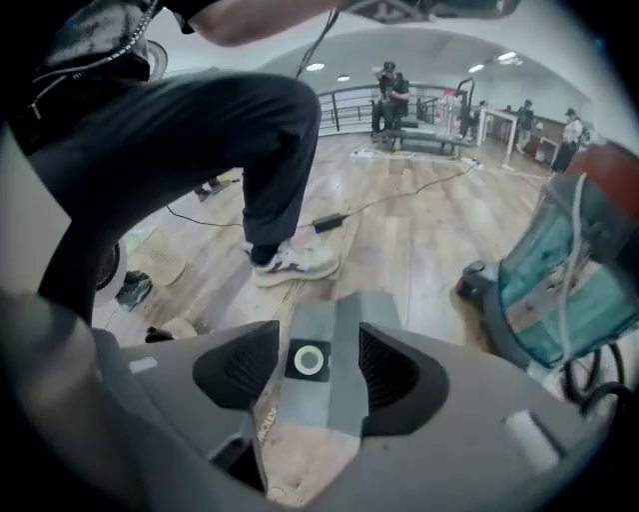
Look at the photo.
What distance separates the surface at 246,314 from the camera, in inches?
About 16.2 in from the camera.

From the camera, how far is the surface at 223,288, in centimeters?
Depth: 50.3 cm.

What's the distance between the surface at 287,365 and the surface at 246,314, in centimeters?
Best guess: 20.3 cm.

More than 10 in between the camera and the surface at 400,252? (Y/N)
Y

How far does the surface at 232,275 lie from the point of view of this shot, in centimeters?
The surface at 232,275 sits about 54.4 cm away.

